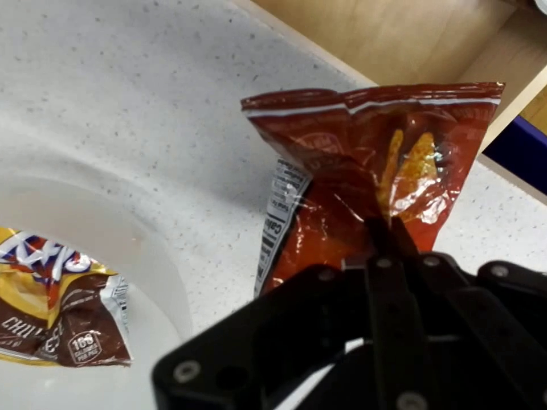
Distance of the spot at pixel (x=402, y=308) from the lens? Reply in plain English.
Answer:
About 0.093 m.
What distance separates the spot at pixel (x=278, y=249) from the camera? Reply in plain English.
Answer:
The depth is 0.176 m.
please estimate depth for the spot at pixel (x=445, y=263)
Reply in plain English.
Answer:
About 0.121 m from the camera.
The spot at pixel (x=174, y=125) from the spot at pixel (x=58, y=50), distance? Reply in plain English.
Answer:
Somewhere around 0.069 m.
